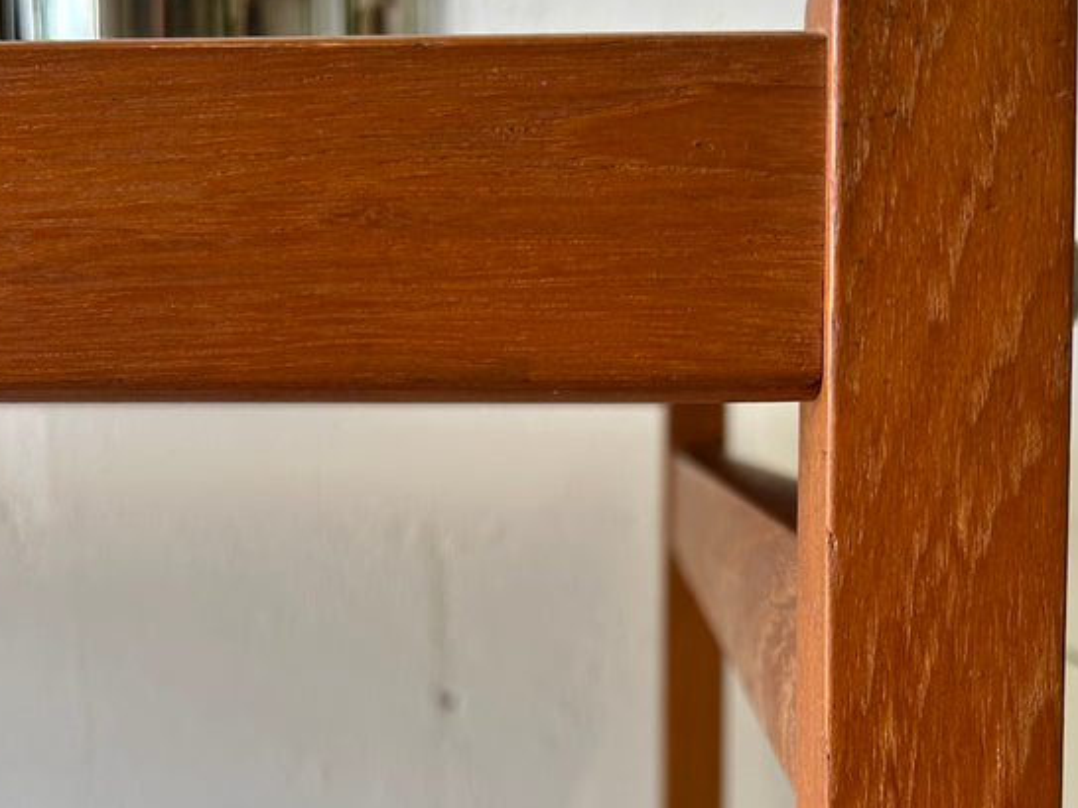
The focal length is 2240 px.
(1) Estimate the distance between the camera and the horizontal wooden rail at pixel (743, 580). Use mm.
Solution: Looks like 516mm.
(2) What's the front-to-back distance from the surface at (436, 286) to the surface at (598, 807), relative to the camera? Use mm.
Solution: 526mm behind.
(3) In three-dimensional space, how far apart are the surface at (44, 631) and the horizontal wooden rail at pixel (743, 580)? Use mm.
Solution: Just about 476mm.
(4) From the viewpoint of this shot, is the surface at (44, 631) under 2000mm away?
Solution: yes
(5) Find the distance between the surface at (523, 633) and the surface at (598, 807). Use mm.
Solution: Close to 79mm.
(6) How far is the surface at (523, 633) from where the picture was taken? Use mm.
Solution: I'd say 914mm.
